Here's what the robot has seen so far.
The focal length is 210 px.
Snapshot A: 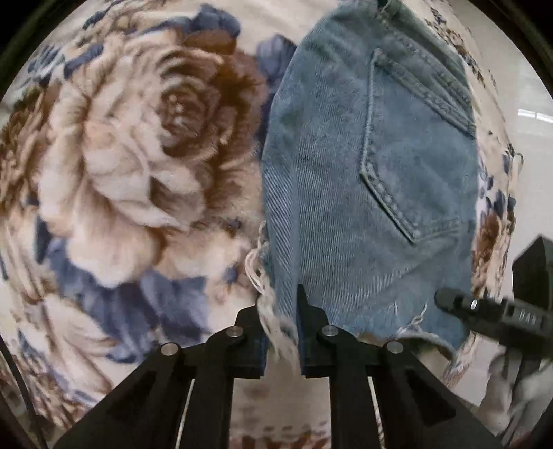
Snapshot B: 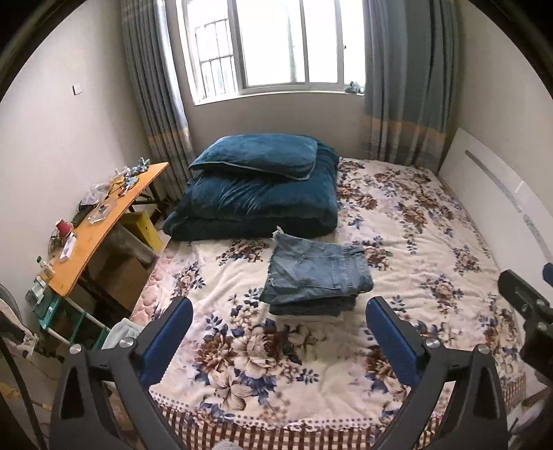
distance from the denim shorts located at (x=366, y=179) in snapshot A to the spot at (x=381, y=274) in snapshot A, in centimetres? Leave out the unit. 8.3
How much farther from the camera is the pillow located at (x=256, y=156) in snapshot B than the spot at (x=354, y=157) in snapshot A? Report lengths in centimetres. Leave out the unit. 89.0
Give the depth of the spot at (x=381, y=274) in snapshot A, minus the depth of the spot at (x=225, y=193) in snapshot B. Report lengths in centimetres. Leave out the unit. -83.8
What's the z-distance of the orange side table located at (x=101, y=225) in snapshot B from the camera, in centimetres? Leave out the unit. 92.5
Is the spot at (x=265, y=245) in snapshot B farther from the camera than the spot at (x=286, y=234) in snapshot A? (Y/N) Y
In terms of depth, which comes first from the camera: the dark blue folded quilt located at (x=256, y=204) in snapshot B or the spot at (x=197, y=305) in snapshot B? spot at (x=197, y=305) in snapshot B
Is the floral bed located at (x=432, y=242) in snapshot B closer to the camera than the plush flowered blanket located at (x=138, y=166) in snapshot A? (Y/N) N
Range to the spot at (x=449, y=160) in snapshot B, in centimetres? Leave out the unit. 131.8
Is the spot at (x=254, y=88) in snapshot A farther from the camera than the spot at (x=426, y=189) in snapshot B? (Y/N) N
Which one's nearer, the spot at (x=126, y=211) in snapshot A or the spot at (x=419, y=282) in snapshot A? spot at (x=126, y=211) in snapshot A
